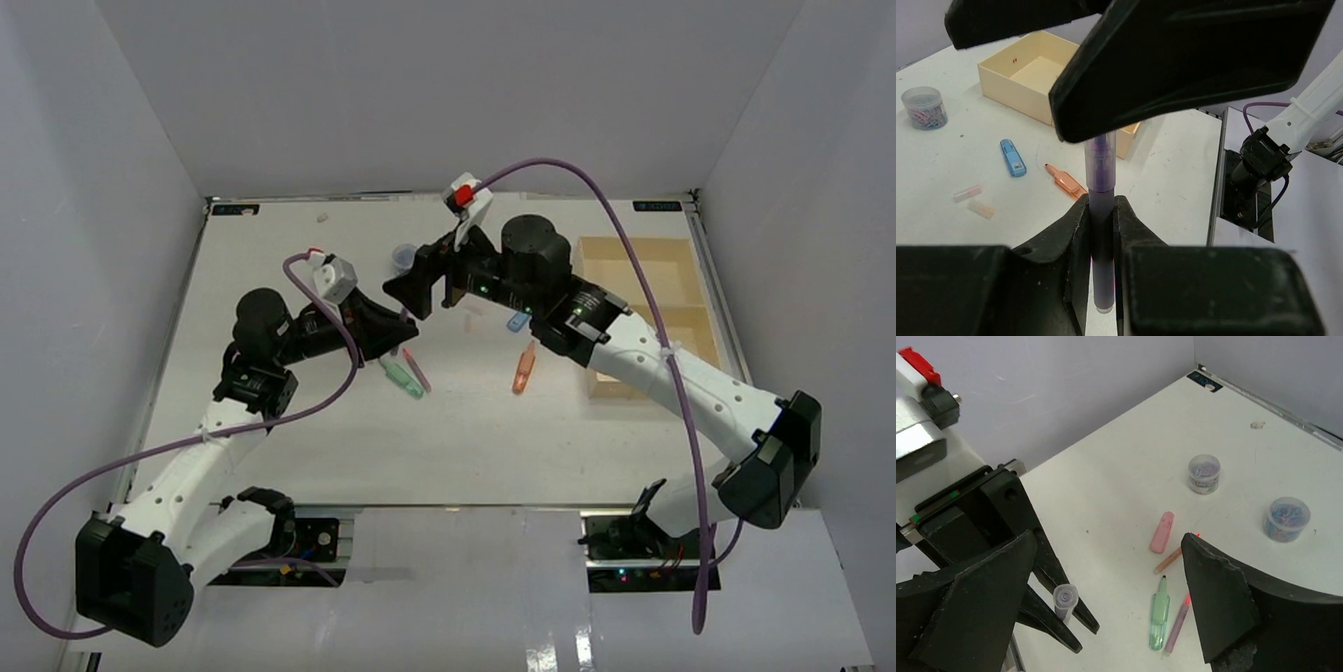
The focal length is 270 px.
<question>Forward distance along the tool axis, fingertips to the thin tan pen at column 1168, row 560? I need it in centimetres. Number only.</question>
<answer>15.2</answer>
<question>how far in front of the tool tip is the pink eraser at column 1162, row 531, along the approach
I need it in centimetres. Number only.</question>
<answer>20.7</answer>
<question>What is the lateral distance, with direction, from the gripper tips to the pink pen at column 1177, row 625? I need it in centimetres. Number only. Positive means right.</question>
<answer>+9.7</answer>
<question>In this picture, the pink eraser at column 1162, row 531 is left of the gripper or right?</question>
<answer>right</answer>
